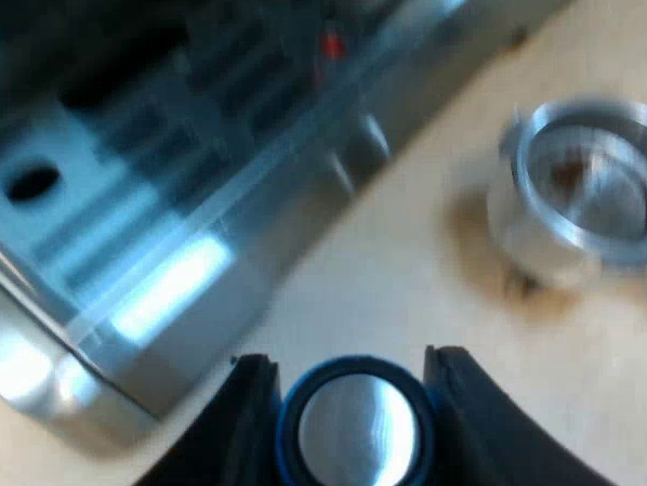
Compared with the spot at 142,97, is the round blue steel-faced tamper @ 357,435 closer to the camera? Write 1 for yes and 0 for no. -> 1
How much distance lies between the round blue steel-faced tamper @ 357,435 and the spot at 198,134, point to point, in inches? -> ~6.1in.
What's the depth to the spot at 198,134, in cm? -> ~22.8cm.
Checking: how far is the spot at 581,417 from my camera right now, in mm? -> ~229mm.
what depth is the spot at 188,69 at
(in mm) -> ~243mm.
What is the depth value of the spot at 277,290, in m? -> ~0.258m.
